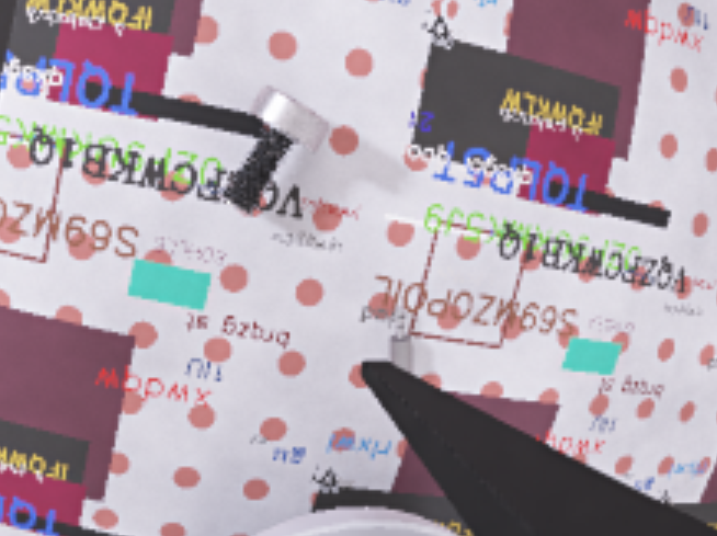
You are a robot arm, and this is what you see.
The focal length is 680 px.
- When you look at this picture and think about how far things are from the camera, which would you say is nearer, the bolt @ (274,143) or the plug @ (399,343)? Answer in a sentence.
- The bolt is the nearer one.
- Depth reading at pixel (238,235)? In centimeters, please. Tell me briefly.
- Estimated at 27.2 cm.
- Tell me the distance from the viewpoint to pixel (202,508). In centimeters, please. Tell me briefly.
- Depth: 29.8 cm.
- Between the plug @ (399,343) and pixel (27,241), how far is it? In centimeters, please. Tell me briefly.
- Approximately 16.1 cm.
